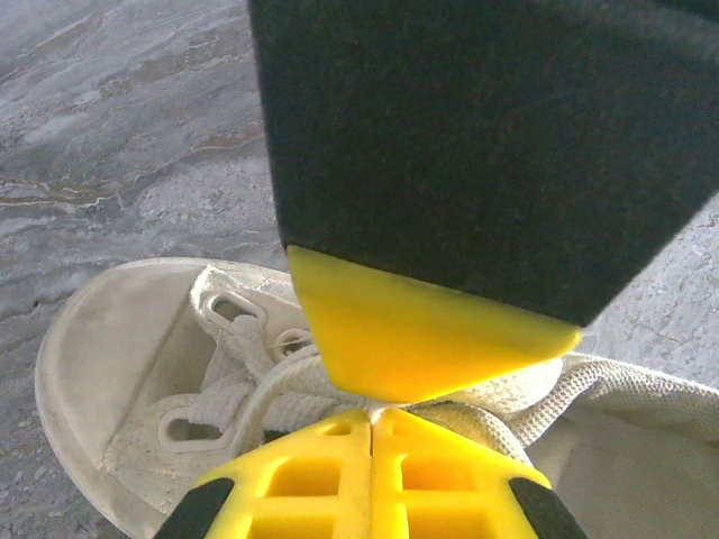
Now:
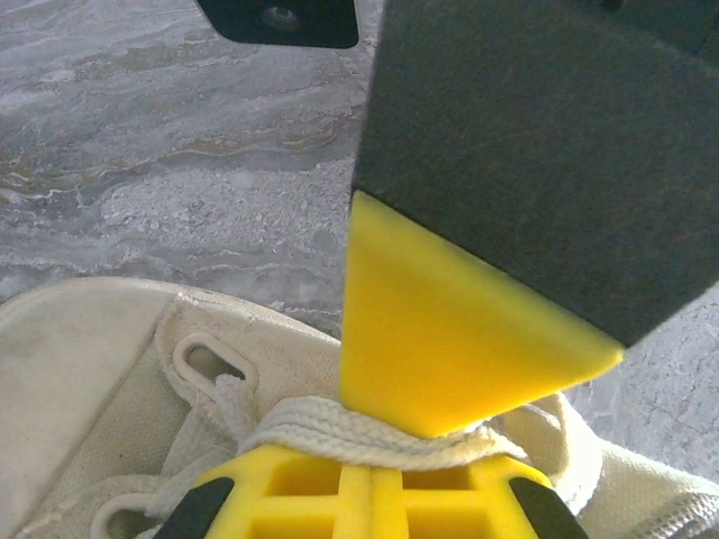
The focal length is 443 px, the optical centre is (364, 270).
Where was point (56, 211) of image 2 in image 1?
[104, 215]
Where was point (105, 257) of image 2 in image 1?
[148, 249]
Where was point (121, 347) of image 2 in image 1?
[166, 311]
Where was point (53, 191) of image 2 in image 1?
[99, 199]
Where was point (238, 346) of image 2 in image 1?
[253, 301]
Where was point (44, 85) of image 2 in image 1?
[77, 108]
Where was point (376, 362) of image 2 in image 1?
moved
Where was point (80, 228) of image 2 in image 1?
[125, 227]
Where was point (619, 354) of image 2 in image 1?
moved
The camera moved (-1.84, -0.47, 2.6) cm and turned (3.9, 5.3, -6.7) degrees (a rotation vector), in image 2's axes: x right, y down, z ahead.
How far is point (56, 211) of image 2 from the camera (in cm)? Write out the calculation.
Match in image 1: (104, 215)
Lens distortion: small
Corrected for the turn = (104, 215) rotated by (-3.9, -5.3, 6.7) degrees = (55, 209)
Shift in y = 209 - 211 = -2 px, too small to triangulate
Estimated depth: about 19.4 cm
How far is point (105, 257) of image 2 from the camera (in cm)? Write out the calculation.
Match in image 1: (148, 249)
Lens distortion: small
Corrected for the turn = (148, 249) rotated by (-3.9, -5.3, 6.7) degrees = (98, 250)
Shift in x = 98 - 105 = -7 px, too small to triangulate
Estimated depth: about 18.3 cm
